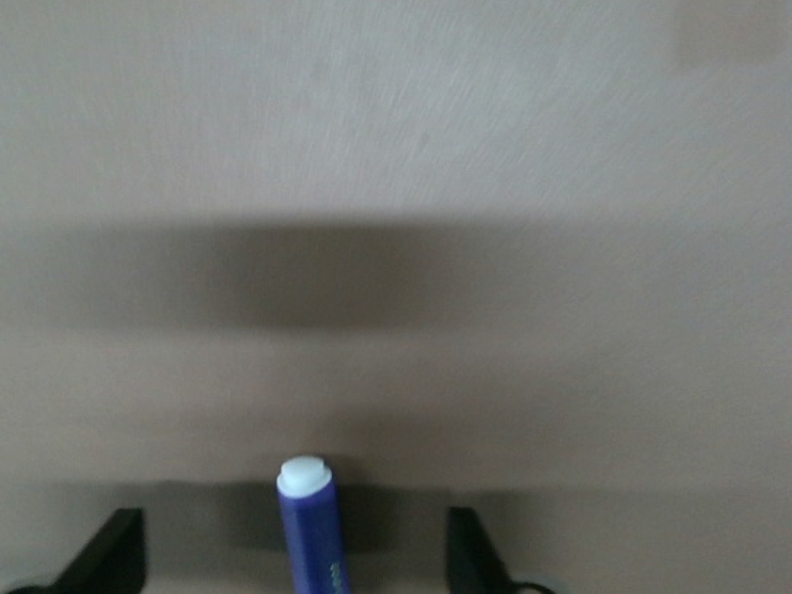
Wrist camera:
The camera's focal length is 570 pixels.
the purple pen at (305, 481) lateral offset (cm; positive means left): -0.4
EE-frame vertical error the purple pen at (305, 481) (cm; positive means down): -1.9
